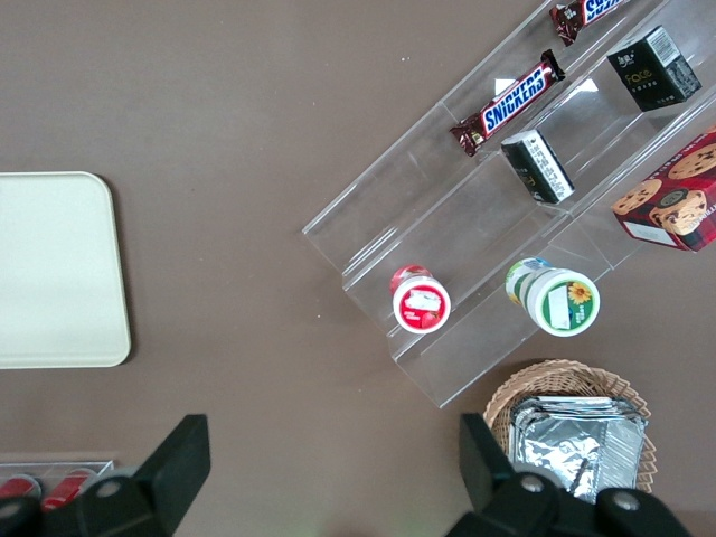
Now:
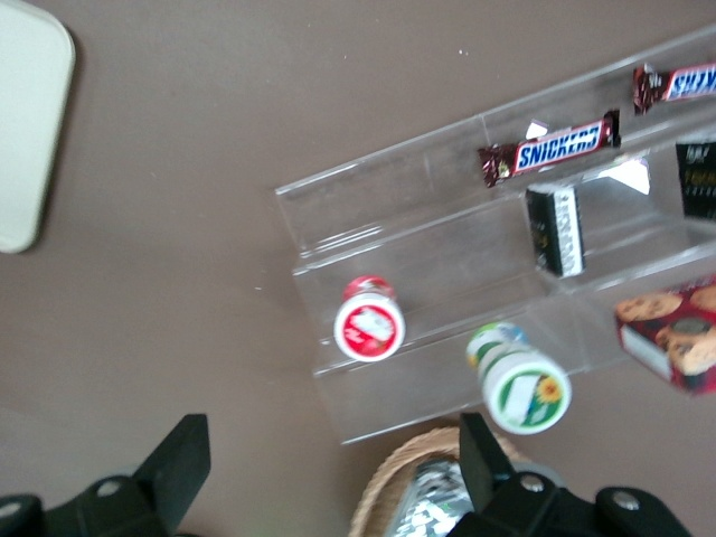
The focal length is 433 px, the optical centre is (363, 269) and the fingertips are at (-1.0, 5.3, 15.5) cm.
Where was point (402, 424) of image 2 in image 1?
[480, 374]
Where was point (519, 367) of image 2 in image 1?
[548, 284]
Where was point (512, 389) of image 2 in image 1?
[550, 303]
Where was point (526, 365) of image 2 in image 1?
[553, 280]
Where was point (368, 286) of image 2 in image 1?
[407, 275]
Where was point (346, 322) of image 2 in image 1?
[401, 308]
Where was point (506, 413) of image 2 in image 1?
[554, 323]
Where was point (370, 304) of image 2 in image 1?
[414, 286]
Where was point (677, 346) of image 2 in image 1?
[667, 216]
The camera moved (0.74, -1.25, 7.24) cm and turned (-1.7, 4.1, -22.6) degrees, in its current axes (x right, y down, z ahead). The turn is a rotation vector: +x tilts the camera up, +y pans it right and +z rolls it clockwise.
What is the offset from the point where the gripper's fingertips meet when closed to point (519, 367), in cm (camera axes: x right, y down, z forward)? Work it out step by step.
Same point in image 1: (548, 284)
Lens distortion: small
With the camera's turn undone = (548, 284) rotated by (1.7, -4.1, 22.6) degrees = (496, 333)
Parallax in y = 333 - 367 = -34 px
Pixels from centre = 333 - 269 = 64 px
Depth = (focal length * move down - pixels from centre * move ahead) / parallax = (433 * (-1.25) - 64 * 7.24) / (-34) = (-541.25 - 463.36) / (-34) = -1004.61 / (-34) = 29.5 cm
Right of the camera ~ 10.7 cm
Down from the camera ~ 6.8 cm
Offset = (right, down, depth) - fingertips = (10.7, 6.8, 29.5) - (-1.0, 5.3, 15.5) = (11.7, 1.5, 14.0) cm
If I closed now, would that point be between the fingertips? no
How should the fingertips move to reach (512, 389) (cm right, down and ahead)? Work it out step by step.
Same point in image 1: (550, 303)
Lens distortion: small
With the camera's turn undone = (550, 303) rotated by (1.7, -4.1, 22.6) degrees = (491, 351)
Parallax in y = 351 - 389 = -38 px
Pixels from centre = 351 - 269 = 82 px
Depth = (focal length * move down - pixels from centre * move ahead) / parallax = (433 * (-1.25) - 82 * 7.24) / (-38) = (-541.25 - 593.68) / (-38) = -1134.93 / (-38) = 29.9 cm
Right of the camera ~ 10.5 cm
Down from the camera ~ 8.4 cm
Offset = (right, down, depth) - fingertips = (10.5, 8.4, 29.9) - (-1.0, 5.3, 15.5) = (11.5, 3.1, 14.4) cm
If I closed now, would that point be between the fingertips? no
